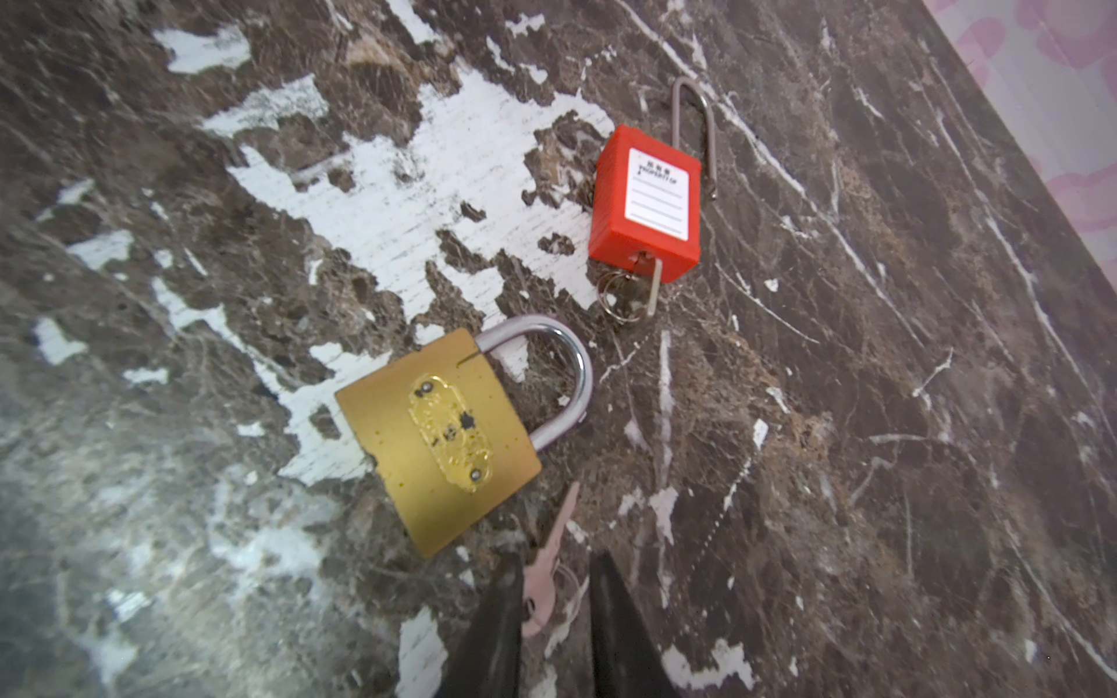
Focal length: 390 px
How wide does the brass padlock at pixel (432, 417) measure? Use a full sentence. The span of the brass padlock at pixel (432, 417) from edge to edge is 46 mm.
If you measured the brass padlock at pixel (432, 417) with a tape, what would you get along its longest side? Use a full sentence. The length of the brass padlock at pixel (432, 417) is about 69 mm.
Give an estimate of the distance between the thin metal key at pixel (541, 570) and the red padlock at pixel (649, 178). Use a full sentence. The straight-line distance between the thin metal key at pixel (541, 570) and the red padlock at pixel (649, 178) is 134 mm.
